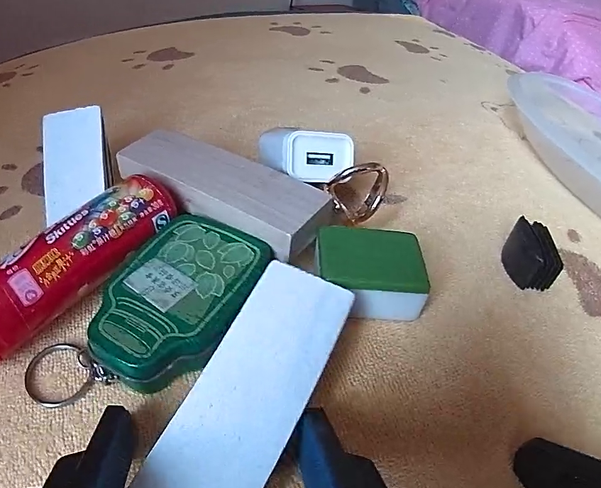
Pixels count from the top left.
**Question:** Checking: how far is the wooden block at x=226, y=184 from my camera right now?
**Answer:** 6.4in

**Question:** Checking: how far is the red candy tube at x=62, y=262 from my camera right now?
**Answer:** 5.0in

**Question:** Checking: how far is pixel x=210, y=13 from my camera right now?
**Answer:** 58.3in

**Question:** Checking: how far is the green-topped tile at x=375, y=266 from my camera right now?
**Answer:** 5.9in

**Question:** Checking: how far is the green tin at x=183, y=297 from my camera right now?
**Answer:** 5.1in

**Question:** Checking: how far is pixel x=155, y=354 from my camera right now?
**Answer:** 4.6in

